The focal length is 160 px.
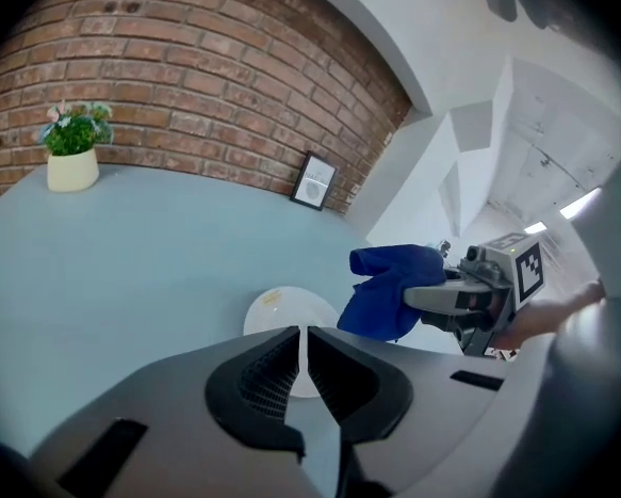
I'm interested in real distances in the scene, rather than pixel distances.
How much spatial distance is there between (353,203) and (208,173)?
63.1 centimetres

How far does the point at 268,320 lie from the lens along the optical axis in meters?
0.232

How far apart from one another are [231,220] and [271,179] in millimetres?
210

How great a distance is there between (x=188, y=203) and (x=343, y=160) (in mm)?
534

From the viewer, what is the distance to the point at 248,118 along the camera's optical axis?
32.8cm

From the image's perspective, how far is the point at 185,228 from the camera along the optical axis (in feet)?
0.867

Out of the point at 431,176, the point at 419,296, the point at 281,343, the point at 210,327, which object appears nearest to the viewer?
the point at 281,343

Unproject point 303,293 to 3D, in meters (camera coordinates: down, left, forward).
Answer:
(0.085, 0.014, 0.297)

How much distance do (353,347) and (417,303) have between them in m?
0.115

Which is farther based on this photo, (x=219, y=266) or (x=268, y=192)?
(x=268, y=192)

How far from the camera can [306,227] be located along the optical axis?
1.698 ft

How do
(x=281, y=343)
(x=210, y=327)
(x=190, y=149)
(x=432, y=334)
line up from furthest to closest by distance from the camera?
(x=432, y=334), (x=190, y=149), (x=210, y=327), (x=281, y=343)

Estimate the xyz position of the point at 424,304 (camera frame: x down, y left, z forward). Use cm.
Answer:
(5.7, -11.8, 14.2)

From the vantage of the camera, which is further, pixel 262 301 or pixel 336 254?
pixel 336 254

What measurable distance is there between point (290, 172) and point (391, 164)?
46.6cm

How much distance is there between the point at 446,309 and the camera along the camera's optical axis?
12.7cm

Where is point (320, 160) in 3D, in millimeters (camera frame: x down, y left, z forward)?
(-304, -34, 510)

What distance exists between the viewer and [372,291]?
0.174m

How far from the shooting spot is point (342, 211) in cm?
78.1

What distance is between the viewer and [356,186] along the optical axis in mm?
695

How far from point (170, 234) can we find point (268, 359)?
29.8cm

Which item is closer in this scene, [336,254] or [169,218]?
[169,218]

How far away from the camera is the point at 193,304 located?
0.610ft
